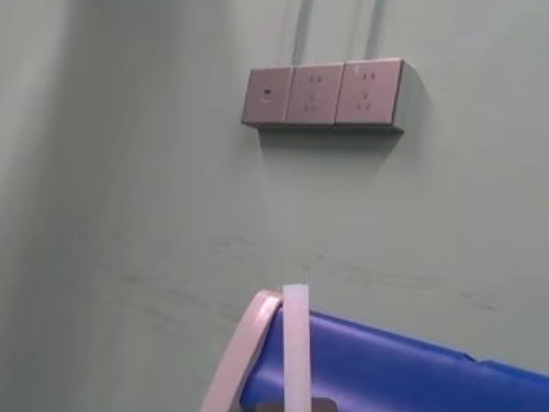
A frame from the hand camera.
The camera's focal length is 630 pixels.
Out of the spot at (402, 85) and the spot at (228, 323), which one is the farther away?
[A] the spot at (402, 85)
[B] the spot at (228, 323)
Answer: B
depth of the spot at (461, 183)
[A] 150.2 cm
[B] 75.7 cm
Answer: B
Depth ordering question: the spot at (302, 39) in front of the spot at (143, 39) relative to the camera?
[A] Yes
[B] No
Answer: A
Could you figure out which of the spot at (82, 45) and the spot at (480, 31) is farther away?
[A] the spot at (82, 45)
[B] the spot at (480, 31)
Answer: A
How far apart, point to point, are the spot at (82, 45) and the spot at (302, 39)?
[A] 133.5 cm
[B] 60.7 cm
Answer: B
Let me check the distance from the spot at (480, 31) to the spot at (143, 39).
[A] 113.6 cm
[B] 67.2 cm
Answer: B
